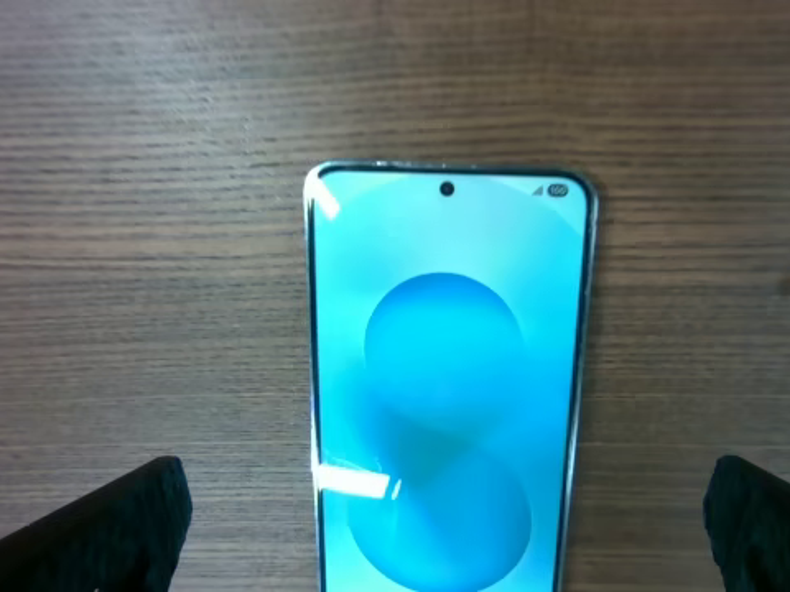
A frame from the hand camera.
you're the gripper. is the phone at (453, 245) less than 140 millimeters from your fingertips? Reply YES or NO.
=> YES
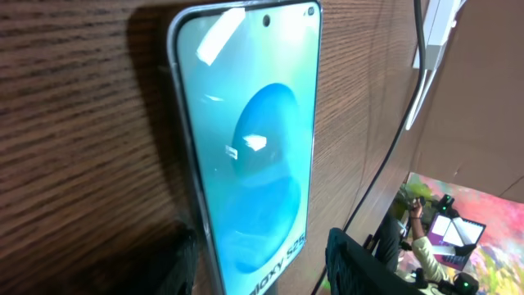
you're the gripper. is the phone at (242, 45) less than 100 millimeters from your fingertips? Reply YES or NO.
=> YES
